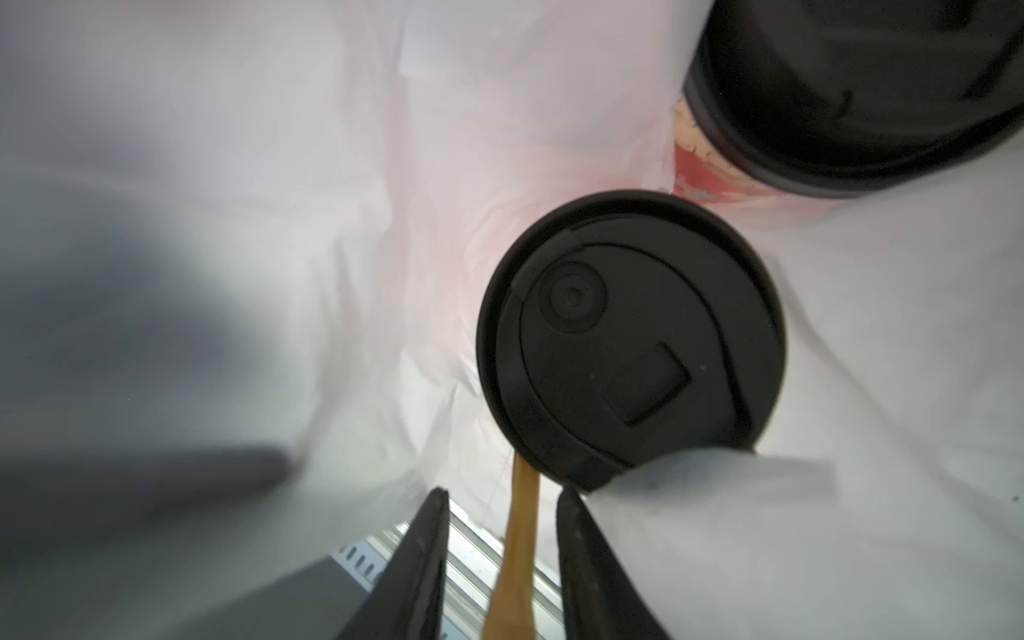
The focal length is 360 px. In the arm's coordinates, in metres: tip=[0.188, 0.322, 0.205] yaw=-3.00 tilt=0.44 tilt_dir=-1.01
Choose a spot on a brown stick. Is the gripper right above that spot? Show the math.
Brown stick: at (518, 553)
Where the gripper would land: (510, 483)
Gap right in the picture ≈ 0.004 m
Gap up in the picture ≈ -0.011 m
Picture right, in the arm's axes = (cos(yaw), sin(yaw)) = (cos(-3.00), sin(-3.00)) = (-0.990, -0.141)
Picture up, in the arm's axes = (-sin(yaw), cos(yaw)) = (0.141, -0.990)
Move = gap right * picture right + gap up * picture up = 0.004 * (-0.990, -0.141) + (-0.011) * (0.141, -0.990) = (-0.006, 0.010) m
New position = tip + move = (0.188, 0.322) + (-0.006, 0.010) = (0.182, 0.332) m
Length of the move = sqrt((-0.006)^2 + 0.010^2) = 0.012 m
Lined up (within 0.02 m)? 0.012 < 0.02, so yes
